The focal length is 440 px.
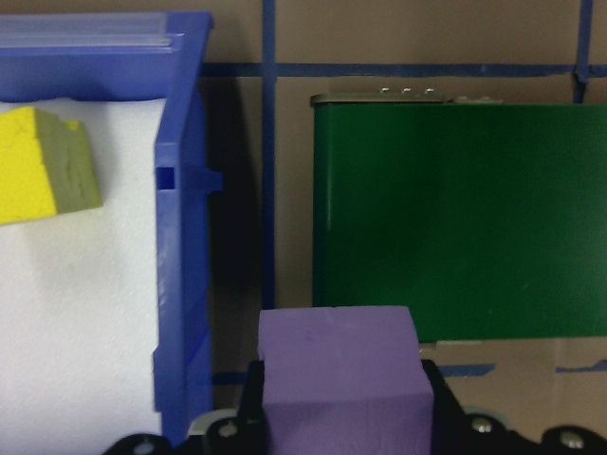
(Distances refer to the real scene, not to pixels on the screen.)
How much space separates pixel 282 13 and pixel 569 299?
0.909 feet

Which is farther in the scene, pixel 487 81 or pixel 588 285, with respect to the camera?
pixel 487 81

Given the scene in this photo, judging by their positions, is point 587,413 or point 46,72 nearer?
point 46,72

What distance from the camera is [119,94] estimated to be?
0.969 feet

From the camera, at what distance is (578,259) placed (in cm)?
27.3

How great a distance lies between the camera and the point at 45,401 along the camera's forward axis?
0.293 meters

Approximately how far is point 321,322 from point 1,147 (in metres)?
0.211

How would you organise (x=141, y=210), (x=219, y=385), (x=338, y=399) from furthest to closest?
1. (x=219, y=385)
2. (x=141, y=210)
3. (x=338, y=399)

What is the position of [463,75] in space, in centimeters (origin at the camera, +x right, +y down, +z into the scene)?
(11.8, -11.6, 33.3)

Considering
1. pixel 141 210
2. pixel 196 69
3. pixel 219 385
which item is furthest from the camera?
pixel 219 385

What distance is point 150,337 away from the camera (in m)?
0.294

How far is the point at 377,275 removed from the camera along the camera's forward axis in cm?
26.9

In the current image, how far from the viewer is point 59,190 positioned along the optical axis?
0.254 metres

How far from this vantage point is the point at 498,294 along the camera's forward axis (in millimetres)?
272

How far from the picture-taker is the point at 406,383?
0.428 feet

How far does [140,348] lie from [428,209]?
208 mm

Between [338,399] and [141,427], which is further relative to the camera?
[141,427]

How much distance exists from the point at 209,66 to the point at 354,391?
0.268m

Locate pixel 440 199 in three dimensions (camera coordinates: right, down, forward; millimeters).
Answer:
(81, -17, 268)

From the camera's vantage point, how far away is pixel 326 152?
26.7 cm

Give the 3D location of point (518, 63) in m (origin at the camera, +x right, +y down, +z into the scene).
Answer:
(0.161, -0.126, 0.334)

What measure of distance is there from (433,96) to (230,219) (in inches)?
7.00

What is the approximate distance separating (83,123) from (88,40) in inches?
2.14
